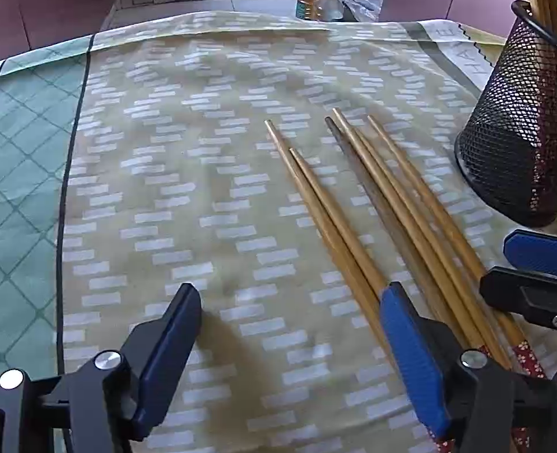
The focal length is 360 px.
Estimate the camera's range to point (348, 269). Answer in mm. 141 mm
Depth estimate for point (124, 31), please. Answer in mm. 223 mm
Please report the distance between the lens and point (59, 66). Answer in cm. 20.4 cm
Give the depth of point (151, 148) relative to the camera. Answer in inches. 6.6 in
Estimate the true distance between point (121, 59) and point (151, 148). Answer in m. 0.096 m
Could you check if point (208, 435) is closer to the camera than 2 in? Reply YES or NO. NO
